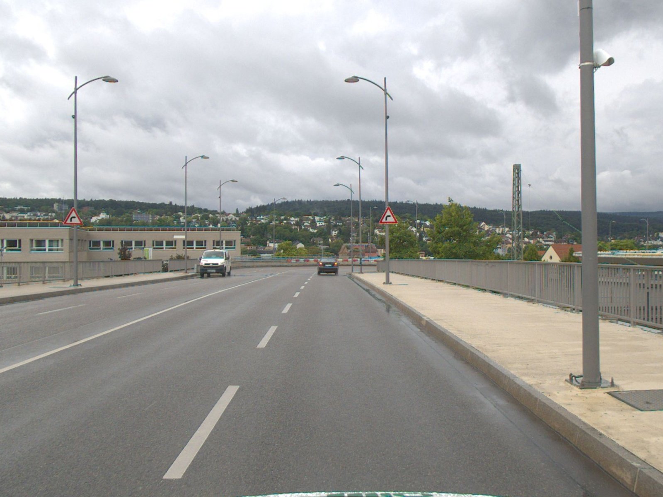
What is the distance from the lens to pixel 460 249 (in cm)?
5250

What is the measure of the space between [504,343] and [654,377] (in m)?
2.73

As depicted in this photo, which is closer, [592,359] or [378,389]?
[378,389]

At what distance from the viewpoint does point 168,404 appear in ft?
21.1

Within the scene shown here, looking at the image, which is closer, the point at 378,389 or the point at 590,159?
the point at 590,159

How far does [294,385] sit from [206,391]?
0.97 m

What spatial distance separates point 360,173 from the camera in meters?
51.6

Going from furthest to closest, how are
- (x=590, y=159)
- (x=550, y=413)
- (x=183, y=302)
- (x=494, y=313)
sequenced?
(x=183, y=302)
(x=494, y=313)
(x=590, y=159)
(x=550, y=413)

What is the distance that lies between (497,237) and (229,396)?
48.9m

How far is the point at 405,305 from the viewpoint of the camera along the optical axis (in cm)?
1740

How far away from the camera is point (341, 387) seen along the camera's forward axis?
24.1 ft

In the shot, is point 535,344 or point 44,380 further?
point 535,344

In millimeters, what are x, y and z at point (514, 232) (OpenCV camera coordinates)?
(12648, -1010, 45863)

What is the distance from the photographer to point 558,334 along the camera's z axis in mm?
10234

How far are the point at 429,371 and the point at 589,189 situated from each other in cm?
292

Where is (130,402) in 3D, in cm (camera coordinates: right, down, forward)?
(-196, 143, 658)

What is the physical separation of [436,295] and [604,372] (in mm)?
13136

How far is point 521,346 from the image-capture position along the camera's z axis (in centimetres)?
918

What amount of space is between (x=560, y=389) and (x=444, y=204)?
1916 inches

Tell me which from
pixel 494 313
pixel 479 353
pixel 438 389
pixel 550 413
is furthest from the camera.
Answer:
pixel 494 313

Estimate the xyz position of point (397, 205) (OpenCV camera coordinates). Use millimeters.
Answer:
(2854, -1788, 29027)

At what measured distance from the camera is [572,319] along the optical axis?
1222cm

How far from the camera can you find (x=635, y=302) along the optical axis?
35.8 ft
